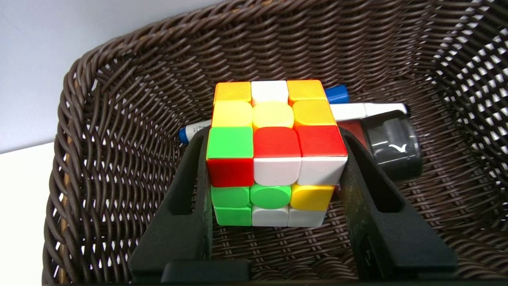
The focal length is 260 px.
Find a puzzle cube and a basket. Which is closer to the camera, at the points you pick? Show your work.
Puzzle cube: pixel (278, 154), depth: about 10.2 cm
Basket: pixel (413, 52), depth: about 20.4 cm
Depths: 10.2 < 20.4
Closer to the camera: puzzle cube
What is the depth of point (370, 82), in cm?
22.4
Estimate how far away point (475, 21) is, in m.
0.174
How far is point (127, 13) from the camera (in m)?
0.158
